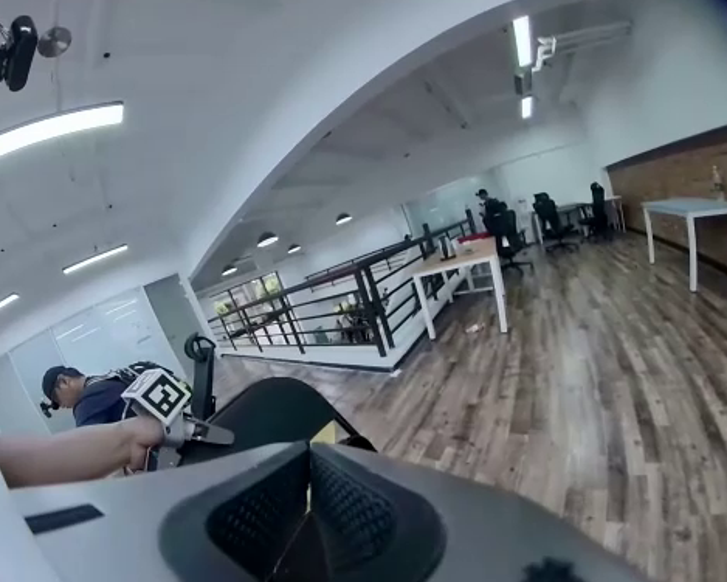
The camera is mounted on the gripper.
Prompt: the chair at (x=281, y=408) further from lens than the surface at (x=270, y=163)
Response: No

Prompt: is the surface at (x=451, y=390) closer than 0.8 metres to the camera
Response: No

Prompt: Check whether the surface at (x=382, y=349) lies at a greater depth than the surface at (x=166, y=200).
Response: No

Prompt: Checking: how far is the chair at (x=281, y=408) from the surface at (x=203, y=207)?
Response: About 3.91 metres

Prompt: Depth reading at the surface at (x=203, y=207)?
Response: About 3.13 metres

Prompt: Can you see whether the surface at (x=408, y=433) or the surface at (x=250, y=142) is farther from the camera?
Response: The surface at (x=250, y=142)

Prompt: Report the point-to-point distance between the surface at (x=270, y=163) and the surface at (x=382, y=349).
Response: About 2.09 metres

